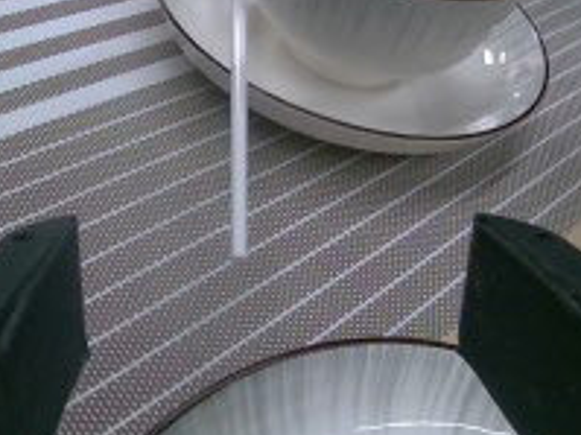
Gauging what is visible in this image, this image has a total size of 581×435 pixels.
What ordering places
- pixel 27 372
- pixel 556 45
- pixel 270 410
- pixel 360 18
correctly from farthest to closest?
pixel 556 45 > pixel 360 18 > pixel 270 410 > pixel 27 372

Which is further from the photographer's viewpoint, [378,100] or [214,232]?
[378,100]

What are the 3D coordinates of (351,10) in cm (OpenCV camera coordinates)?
(2.0, -7.2, 22.4)

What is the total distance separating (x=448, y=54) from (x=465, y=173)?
0.06 metres

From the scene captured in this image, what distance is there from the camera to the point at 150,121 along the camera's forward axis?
248mm

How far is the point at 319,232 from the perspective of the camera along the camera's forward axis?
23.6 centimetres

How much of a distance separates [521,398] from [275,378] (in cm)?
7.1

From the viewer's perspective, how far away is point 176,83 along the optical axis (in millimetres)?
267

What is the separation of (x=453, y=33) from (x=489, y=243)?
15.6 centimetres

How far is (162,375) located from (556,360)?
126 millimetres

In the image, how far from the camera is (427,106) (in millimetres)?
290

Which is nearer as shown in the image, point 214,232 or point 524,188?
point 214,232

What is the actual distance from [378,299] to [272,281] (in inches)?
1.47

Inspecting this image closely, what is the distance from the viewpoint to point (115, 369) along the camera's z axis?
0.18 meters

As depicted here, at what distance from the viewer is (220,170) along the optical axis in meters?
0.24

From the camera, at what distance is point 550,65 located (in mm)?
361

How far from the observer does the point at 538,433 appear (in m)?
0.09

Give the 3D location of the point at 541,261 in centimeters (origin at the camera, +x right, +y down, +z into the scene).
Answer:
(3.2, 0.6, 8.7)

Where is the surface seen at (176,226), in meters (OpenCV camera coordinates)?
(-0.040, 0.003, 0.219)

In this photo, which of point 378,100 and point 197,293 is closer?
point 197,293

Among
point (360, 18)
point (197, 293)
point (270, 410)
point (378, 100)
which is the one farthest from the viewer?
point (378, 100)

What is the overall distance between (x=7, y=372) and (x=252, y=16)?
26.1 cm

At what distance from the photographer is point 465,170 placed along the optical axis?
0.28 m
